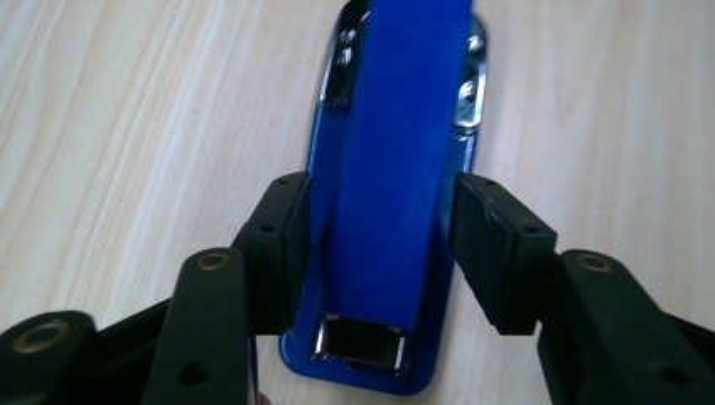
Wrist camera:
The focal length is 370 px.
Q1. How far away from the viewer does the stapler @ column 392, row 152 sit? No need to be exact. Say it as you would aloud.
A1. Eighty-eight millimetres

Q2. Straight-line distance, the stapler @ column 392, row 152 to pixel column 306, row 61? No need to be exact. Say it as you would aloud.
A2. Seventy-five millimetres

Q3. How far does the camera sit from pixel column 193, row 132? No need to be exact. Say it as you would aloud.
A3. One hundred thirty-seven millimetres

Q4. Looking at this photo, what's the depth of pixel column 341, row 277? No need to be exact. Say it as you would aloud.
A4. One hundred two millimetres

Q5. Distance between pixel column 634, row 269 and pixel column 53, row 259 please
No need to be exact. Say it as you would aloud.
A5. Two hundred one millimetres

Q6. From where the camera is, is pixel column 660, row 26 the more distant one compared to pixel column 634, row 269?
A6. Yes

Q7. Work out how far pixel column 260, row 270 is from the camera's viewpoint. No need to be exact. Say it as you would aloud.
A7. Seventy millimetres

